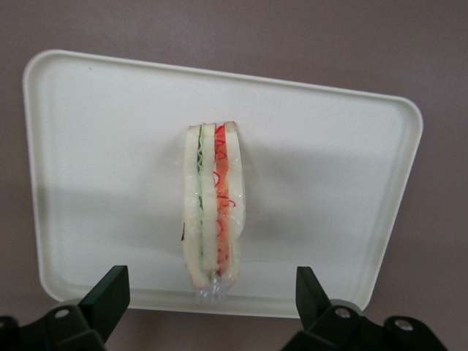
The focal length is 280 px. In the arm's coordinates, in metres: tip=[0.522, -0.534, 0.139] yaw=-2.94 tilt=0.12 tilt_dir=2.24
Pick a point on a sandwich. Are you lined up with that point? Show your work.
Sandwich: pixel (213, 205)
Where the gripper would land: (215, 219)
Offset right in the image ~ -0.001 m
Offset up in the image ~ 0.011 m
Image right, in the arm's axes = (cos(yaw), sin(yaw)) = (cos(-2.94), sin(-2.94)) = (-0.980, -0.200)
Image up, in the arm's axes = (-sin(yaw), cos(yaw)) = (0.200, -0.980)
Move = offset right * image right + offset up * image up = -0.001 * (-0.980, -0.200) + 0.011 * (0.200, -0.980) = (0.003, -0.011) m
New position = tip + move = (0.522, -0.534) + (0.003, -0.011) = (0.525, -0.545) m
Length of the move = sqrt(0.003**2 + (-0.011)**2) = 0.011 m
Lined up (within 0.02 m)? 0.011 < 0.02, so yes
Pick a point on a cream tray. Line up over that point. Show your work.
Cream tray: pixel (95, 146)
Where the gripper would land: (215, 219)
Offset right in the image ~ -0.117 m
Offset up in the image ~ 0.052 m
Image right, in the arm's axes = (cos(yaw), sin(yaw)) = (cos(-2.94), sin(-2.94)) = (-0.980, -0.200)
Image up, in the arm's axes = (-sin(yaw), cos(yaw)) = (0.200, -0.980)
Move = offset right * image right + offset up * image up = -0.117 * (-0.980, -0.200) + 0.052 * (0.200, -0.980) = (0.125, -0.028) m
New position = tip + move = (0.522, -0.534) + (0.125, -0.028) = (0.647, -0.562) m
Length of the move = sqrt(0.125**2 + (-0.028)**2) = 0.128 m
Lined up to begin with (within 0.02 m)? 0.128 >= 0.02, so no
